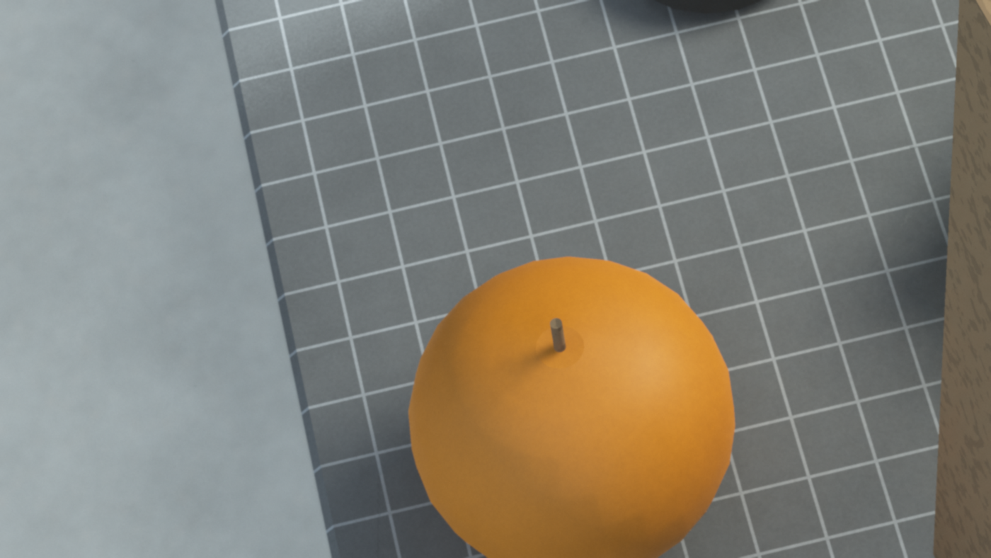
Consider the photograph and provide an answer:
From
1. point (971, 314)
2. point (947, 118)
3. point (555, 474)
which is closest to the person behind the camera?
point (971, 314)

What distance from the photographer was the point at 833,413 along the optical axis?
734mm

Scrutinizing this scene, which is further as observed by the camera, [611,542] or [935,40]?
[935,40]

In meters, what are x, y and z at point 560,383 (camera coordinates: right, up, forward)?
(0.014, -0.022, 0.671)

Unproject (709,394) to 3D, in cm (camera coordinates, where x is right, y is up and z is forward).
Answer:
(4.5, -2.4, 68.4)

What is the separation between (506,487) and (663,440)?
1.34 inches

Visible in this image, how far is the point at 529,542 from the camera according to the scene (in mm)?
680

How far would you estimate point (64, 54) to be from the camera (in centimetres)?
172.9

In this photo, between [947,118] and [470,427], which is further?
[947,118]

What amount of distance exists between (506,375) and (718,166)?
11.7cm

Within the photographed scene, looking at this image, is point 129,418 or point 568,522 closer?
point 568,522

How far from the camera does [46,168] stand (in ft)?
5.559

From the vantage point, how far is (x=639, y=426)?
0.671 meters

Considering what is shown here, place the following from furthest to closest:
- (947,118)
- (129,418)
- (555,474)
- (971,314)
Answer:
(129,418) → (947,118) → (555,474) → (971,314)

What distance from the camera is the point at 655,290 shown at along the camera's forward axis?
691mm

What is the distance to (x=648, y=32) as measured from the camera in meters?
0.790

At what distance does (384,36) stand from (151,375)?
0.850 metres

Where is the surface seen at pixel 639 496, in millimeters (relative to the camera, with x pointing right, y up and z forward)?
(30, -45, 674)

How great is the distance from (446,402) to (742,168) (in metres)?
0.122

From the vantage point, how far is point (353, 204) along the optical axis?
30.45 inches

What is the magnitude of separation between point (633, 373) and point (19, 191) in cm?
105.5

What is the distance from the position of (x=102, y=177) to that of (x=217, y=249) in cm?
7.8

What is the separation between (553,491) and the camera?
2.202 feet
